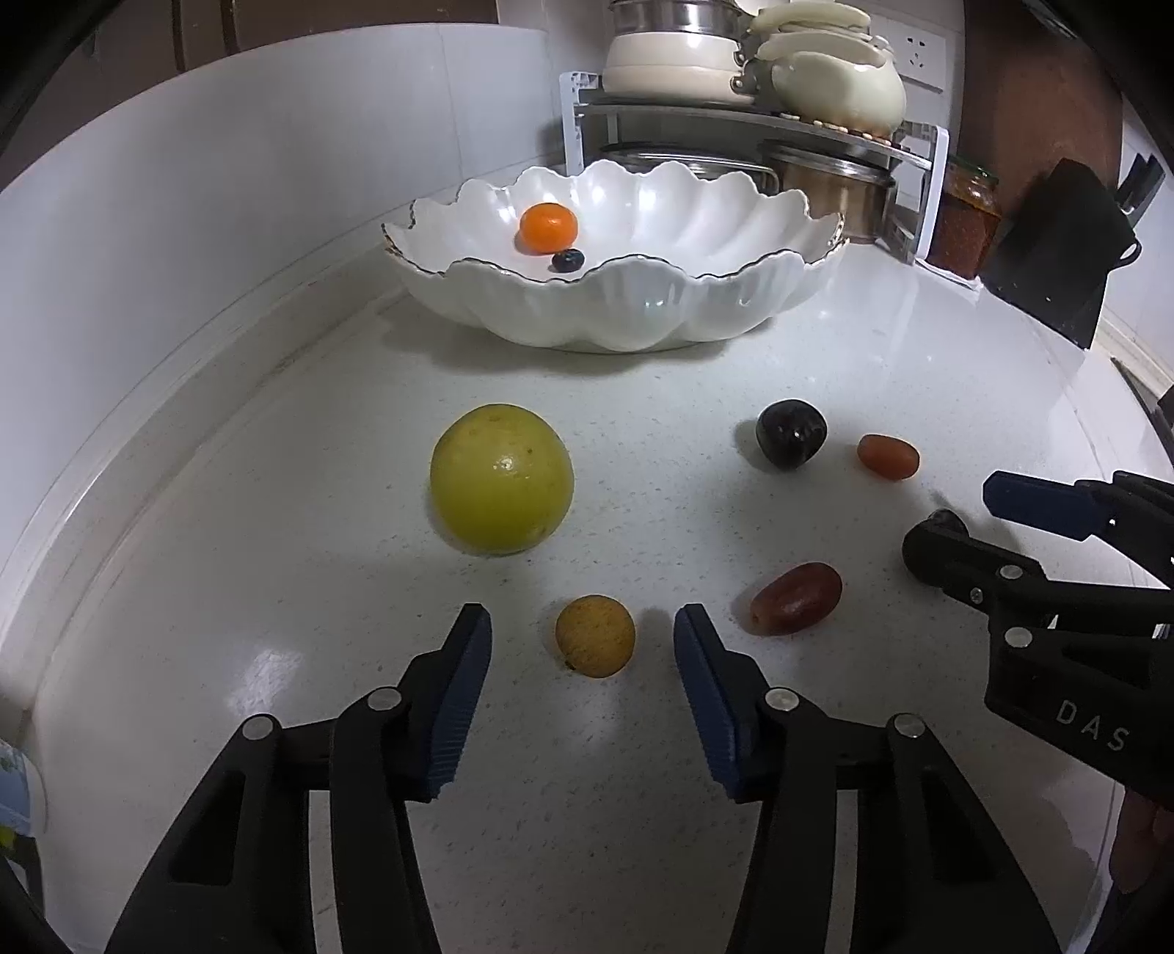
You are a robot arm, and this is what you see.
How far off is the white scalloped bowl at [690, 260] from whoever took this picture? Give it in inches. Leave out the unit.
11.6

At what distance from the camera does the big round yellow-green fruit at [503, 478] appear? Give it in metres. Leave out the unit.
0.129

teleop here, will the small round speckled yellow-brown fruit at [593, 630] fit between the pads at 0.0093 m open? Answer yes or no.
No

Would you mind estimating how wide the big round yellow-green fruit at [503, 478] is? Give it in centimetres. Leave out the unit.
4.5

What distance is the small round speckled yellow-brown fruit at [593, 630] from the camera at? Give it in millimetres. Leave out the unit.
115

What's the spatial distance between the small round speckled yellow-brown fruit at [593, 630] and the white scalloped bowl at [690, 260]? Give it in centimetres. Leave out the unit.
28.8

